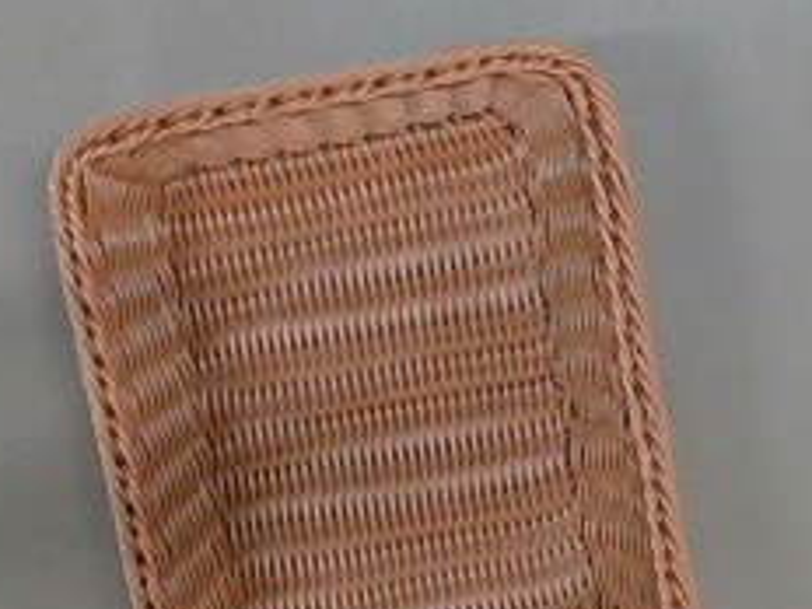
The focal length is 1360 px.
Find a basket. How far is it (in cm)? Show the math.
Position in the image: (351, 288)
Edges: (114, 499), (658, 400)
Size in pixels = √((658 − 114)² + (499 − 400)²) = 553 px
True size ≈ 23.8 cm
Distance from the camera = focal length × true size ÷ size in pixels = 1360 × 23.8 ÷ 553 = 58.5 cm
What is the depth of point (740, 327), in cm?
63.1
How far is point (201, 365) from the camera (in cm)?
63.7
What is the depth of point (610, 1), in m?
0.616
